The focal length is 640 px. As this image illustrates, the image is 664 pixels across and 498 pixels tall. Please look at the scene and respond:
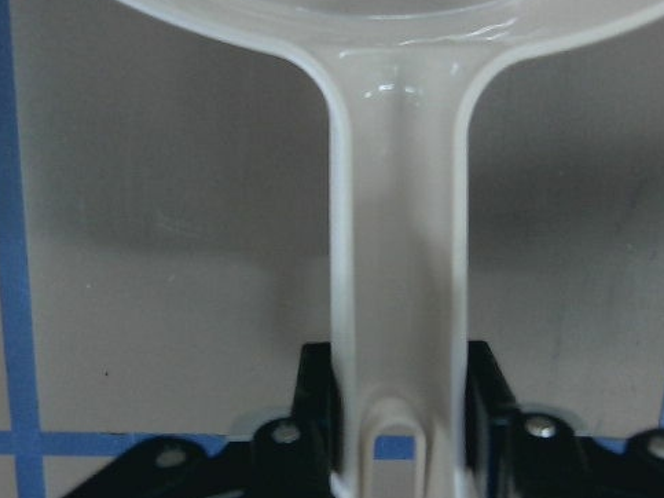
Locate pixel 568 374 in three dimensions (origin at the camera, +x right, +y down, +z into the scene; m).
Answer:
(0.087, 0.046, 0.236)

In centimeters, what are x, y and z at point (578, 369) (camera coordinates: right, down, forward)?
(9.0, 4.4, 23.6)

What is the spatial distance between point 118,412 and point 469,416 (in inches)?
5.69

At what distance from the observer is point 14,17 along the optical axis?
19.3cm

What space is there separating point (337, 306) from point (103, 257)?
3.87 inches

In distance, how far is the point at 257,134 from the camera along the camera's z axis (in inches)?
8.13

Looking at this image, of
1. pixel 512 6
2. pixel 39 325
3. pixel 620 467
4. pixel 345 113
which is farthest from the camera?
pixel 39 325

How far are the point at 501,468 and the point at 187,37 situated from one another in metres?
0.15

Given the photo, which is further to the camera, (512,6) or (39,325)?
(39,325)

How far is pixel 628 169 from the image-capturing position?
21.5cm

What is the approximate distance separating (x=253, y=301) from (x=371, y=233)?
0.256 feet

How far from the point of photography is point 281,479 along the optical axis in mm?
97

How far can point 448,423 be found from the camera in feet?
0.50

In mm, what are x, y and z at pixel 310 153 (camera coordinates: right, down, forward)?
(-7, -31, 209)

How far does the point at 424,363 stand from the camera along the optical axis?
0.16 meters

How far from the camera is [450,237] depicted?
15.2 centimetres

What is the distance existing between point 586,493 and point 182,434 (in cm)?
17.7

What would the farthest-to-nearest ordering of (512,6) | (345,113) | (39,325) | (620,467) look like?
(39,325)
(512,6)
(345,113)
(620,467)

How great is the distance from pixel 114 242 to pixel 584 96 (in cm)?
16.2

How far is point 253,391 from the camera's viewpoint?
0.23 m

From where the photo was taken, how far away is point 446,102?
0.15 m

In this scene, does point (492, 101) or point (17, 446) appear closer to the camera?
point (492, 101)

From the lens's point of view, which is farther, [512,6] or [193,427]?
[193,427]
